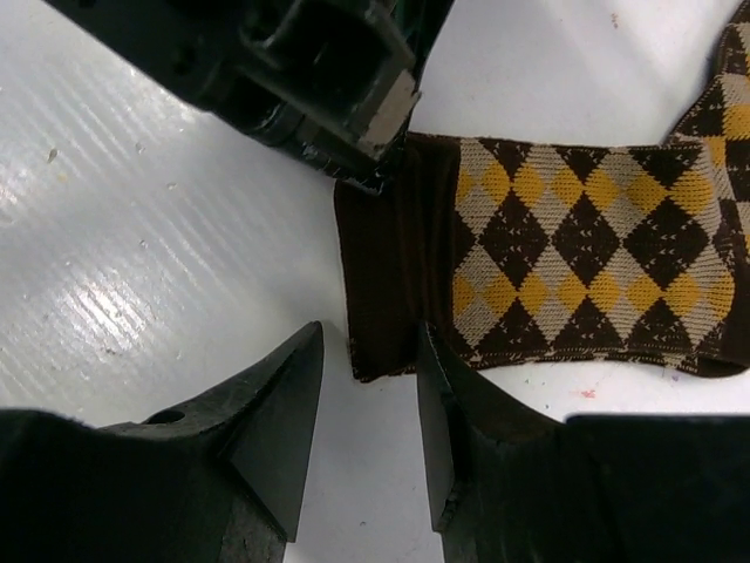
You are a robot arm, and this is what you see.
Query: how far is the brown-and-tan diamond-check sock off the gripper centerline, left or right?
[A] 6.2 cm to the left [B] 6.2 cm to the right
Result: B
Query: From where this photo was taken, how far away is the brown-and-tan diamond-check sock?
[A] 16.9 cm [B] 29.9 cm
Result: A
